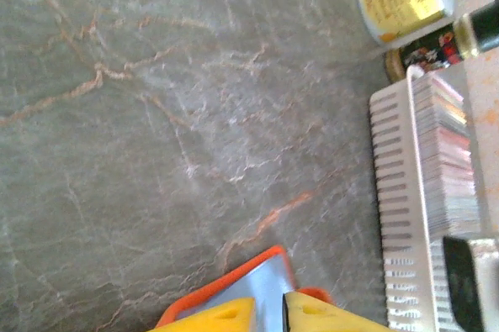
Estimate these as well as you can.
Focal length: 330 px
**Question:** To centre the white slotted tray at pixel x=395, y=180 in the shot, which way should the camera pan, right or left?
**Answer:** right

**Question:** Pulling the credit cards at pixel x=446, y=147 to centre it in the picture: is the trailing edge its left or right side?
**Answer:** right

